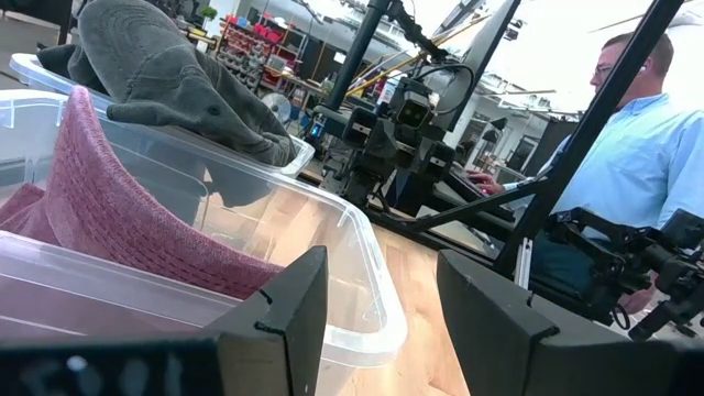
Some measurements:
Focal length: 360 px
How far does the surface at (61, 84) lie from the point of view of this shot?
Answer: 301mm
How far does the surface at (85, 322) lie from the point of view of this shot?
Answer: 146mm
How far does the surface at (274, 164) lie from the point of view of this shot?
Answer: 344mm
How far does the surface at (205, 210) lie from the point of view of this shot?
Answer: 332mm
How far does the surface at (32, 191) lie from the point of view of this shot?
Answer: 233mm
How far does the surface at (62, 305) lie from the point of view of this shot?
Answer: 139mm
